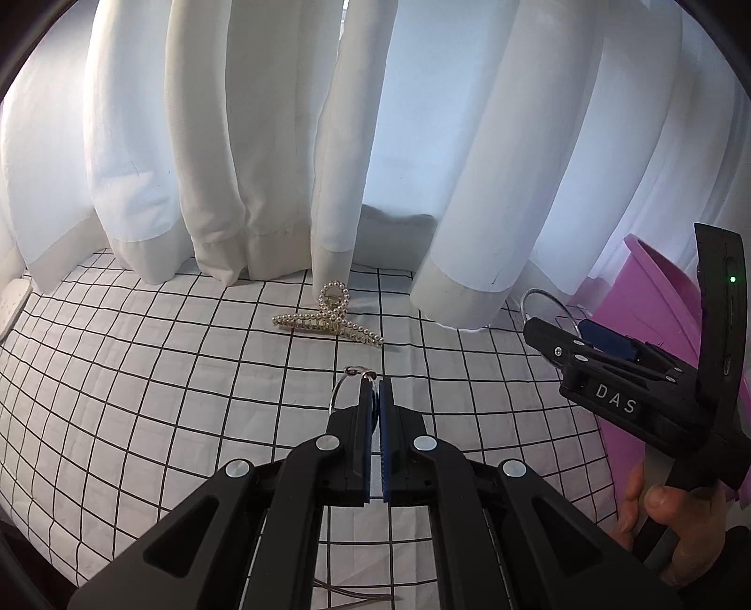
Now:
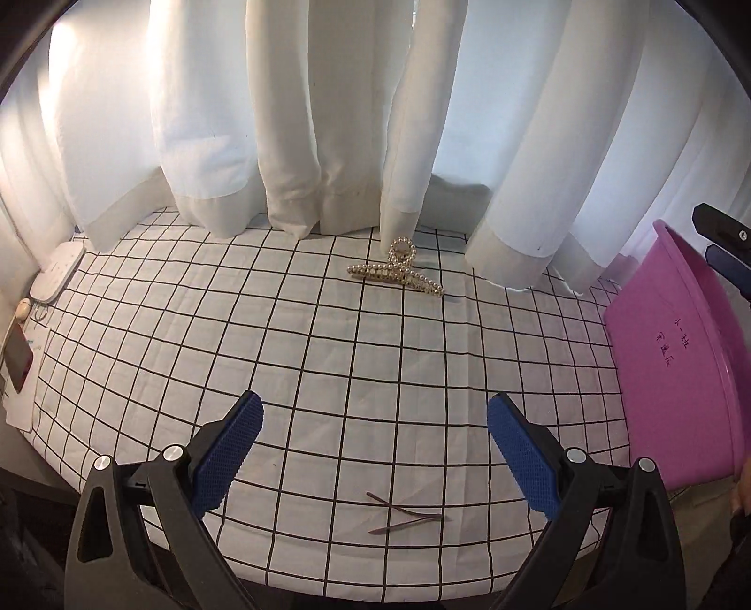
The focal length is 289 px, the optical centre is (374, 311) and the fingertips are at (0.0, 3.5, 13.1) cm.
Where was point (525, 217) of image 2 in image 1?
[474, 245]
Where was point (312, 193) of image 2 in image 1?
[235, 234]
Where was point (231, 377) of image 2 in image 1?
[151, 441]
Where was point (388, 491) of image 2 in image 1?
[325, 571]
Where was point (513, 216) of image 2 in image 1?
[461, 247]
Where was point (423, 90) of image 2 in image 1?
[346, 104]
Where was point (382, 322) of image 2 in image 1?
[311, 380]
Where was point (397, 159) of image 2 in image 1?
[322, 191]
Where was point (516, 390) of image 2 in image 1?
[474, 448]
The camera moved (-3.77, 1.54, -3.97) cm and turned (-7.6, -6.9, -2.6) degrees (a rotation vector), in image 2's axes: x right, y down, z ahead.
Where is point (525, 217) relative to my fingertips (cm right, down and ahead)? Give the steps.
Same point in image 1: (474, 245)
Lens distortion: too large to triangulate
Depth ≈ 27.3 cm
Right of the camera ≈ 16.6 cm
Down from the camera ≈ -10.4 cm
Offset = (right, down, depth) − fingertips = (16.6, -10.4, 27.3) − (0.0, 3.5, 13.1) = (16.6, -13.9, 14.2) cm
Between the fingers? no
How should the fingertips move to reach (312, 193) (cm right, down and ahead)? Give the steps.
Same point in image 1: (235, 234)
Lens distortion: too large to triangulate
Depth ≈ 32.0 cm
Right of the camera ≈ -7.5 cm
Down from the camera ≈ -14.2 cm
Offset = (right, down, depth) − fingertips = (-7.5, -14.2, 32.0) − (0.0, 3.5, 13.1) = (-7.5, -17.7, 18.9) cm
Between the fingers? no
